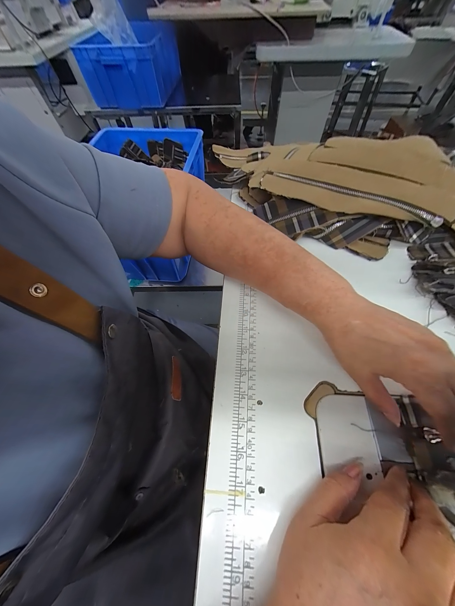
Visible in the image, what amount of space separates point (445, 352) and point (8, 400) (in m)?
0.320

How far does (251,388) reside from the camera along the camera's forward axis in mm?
222

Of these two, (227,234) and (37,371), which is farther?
(227,234)

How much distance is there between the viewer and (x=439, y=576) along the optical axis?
11.6 cm

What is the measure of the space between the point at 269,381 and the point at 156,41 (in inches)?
51.04

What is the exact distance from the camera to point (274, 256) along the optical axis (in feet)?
0.685

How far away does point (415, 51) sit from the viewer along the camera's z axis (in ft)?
5.075

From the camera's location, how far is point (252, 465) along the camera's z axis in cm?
18.9

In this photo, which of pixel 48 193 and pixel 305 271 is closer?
pixel 48 193

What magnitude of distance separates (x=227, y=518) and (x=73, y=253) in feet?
0.863

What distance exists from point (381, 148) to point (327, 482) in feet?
1.339

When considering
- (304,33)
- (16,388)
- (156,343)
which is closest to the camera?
(16,388)

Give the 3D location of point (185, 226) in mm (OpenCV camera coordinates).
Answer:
(-50, -90, 238)

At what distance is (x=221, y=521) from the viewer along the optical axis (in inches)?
6.72

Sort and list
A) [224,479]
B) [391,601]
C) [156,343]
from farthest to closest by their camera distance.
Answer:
[156,343] → [224,479] → [391,601]

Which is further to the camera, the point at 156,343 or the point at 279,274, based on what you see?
the point at 156,343

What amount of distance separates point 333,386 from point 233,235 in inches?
7.77

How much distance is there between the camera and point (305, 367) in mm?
230

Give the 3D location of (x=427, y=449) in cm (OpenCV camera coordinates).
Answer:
(18.5, 13.6, 18.7)

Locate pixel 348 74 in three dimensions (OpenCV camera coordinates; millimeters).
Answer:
(735, -1383, 1223)

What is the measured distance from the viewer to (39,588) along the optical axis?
14.0cm

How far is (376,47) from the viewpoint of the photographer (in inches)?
36.78

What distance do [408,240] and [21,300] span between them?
0.448 metres
